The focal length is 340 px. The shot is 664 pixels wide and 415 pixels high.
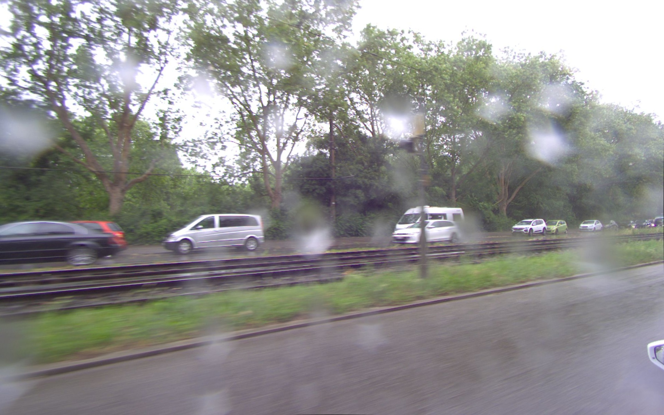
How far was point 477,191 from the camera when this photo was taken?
37.7m

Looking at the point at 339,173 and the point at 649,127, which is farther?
the point at 649,127

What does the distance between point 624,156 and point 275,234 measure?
5290 cm

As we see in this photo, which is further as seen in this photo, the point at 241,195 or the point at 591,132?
the point at 591,132

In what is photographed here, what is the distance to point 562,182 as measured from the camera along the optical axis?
54119 mm

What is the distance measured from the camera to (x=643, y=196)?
238ft

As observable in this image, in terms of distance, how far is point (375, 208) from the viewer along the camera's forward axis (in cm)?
3088

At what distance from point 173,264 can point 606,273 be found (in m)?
11.3

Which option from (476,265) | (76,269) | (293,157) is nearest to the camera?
(476,265)

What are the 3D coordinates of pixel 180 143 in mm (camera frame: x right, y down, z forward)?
(-12089, -5068, 26739)

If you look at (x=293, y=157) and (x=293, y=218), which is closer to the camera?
(x=293, y=218)

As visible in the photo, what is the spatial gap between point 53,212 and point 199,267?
15.9 m

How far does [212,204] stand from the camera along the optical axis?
23191mm

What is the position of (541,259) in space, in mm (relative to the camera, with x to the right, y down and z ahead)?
(5255, 1215, 8646)

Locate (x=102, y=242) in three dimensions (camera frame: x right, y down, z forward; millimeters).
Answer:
(-7611, 1036, 11153)

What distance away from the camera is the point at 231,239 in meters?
17.1

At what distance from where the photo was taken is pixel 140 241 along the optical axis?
1184cm

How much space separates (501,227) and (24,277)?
43.9 metres

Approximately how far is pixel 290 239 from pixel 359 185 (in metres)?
9.57

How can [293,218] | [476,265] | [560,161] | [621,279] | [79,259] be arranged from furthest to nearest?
[560,161] > [293,218] > [79,259] > [621,279] > [476,265]

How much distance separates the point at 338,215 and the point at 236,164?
484 inches

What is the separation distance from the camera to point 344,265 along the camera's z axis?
30.0 ft

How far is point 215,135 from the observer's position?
3068cm
